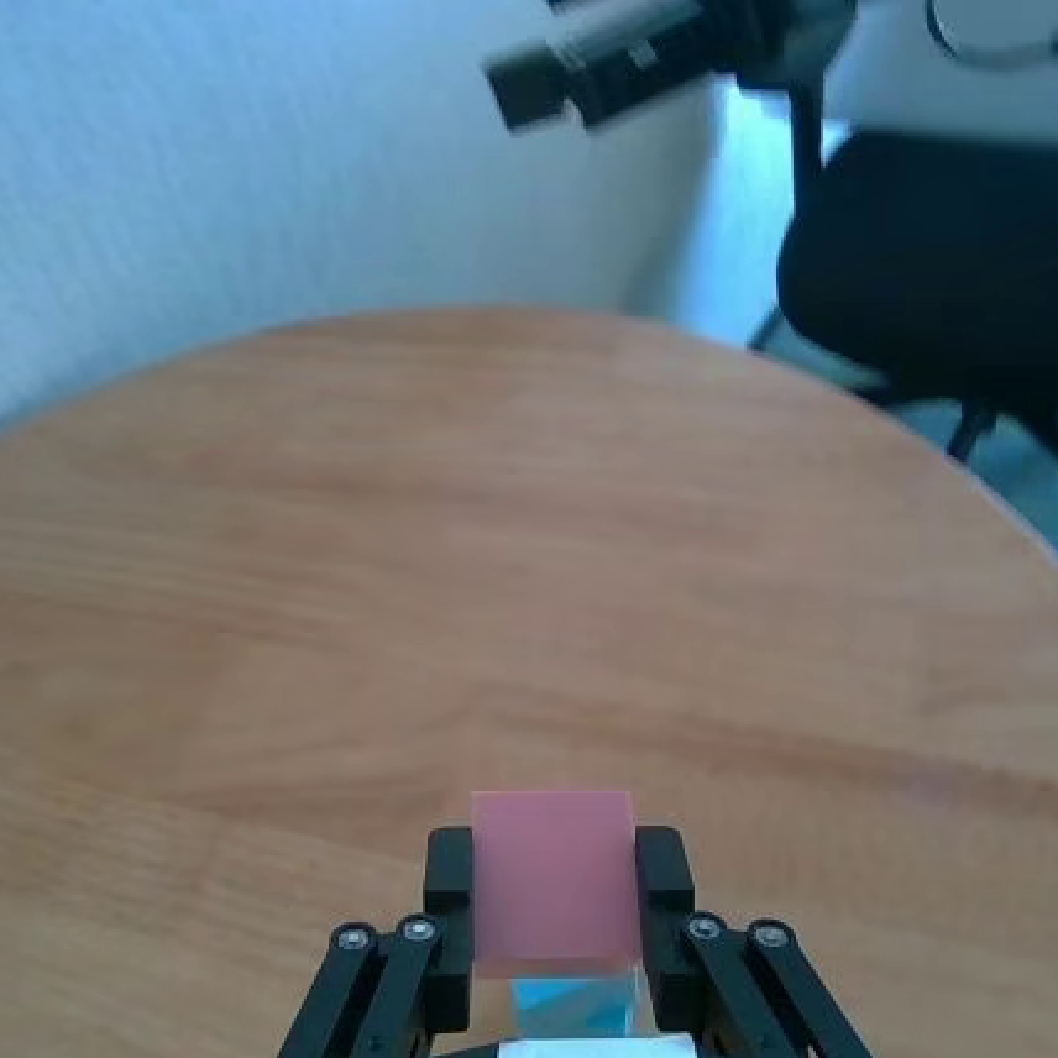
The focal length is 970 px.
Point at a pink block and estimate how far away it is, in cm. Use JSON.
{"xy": [552, 851], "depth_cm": 17.8}
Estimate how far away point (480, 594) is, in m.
0.391
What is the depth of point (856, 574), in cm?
36.9
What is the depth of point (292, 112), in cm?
62.6
